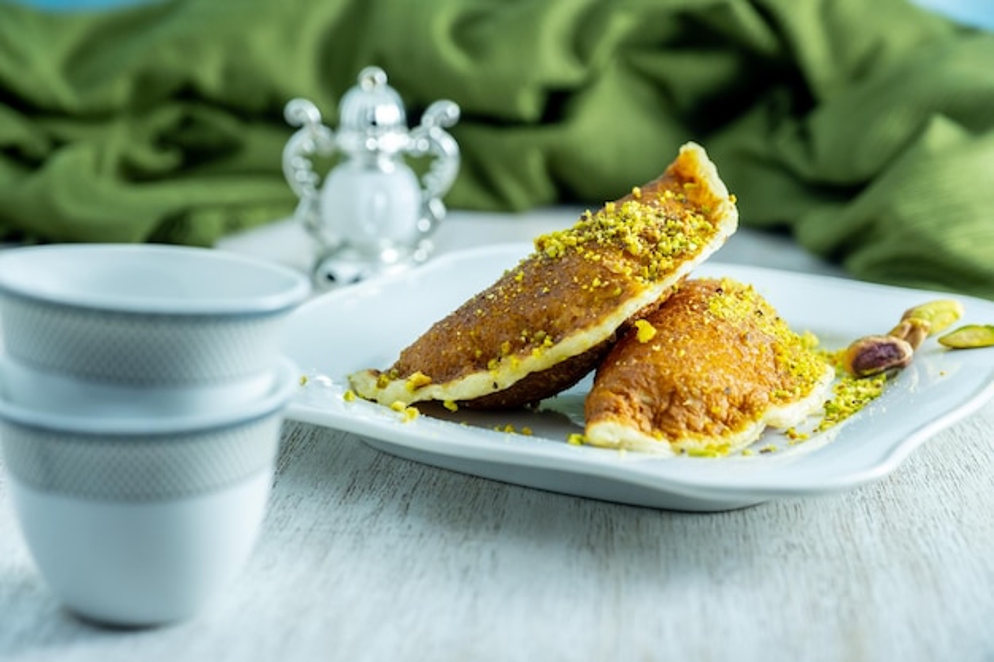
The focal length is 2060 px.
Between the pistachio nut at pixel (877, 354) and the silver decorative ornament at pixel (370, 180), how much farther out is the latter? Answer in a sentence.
The silver decorative ornament at pixel (370, 180) is farther by 170 millimeters.
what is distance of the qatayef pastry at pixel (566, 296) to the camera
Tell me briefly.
Maybe 486 millimeters.
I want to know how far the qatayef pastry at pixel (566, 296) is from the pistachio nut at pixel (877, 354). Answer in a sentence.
They're about 92 millimeters apart.
